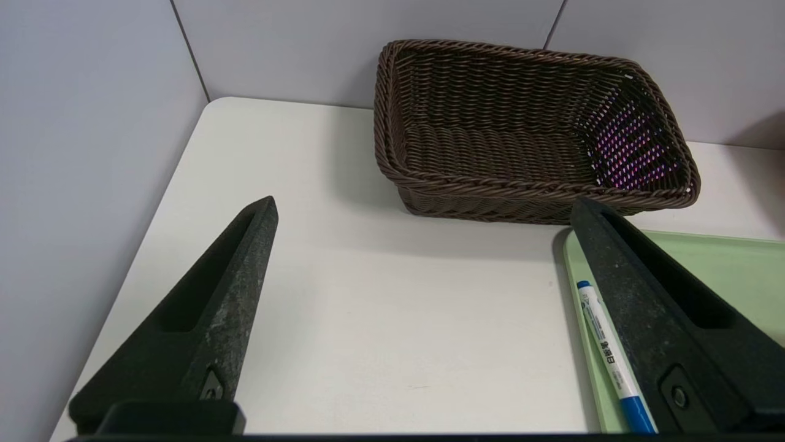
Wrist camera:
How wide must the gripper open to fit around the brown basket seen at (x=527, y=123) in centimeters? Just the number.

19.3

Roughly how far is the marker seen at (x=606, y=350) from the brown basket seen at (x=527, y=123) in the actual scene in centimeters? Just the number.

27.9

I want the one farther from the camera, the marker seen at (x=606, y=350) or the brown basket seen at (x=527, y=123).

brown basket

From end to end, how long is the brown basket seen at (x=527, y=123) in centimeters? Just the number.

30.0

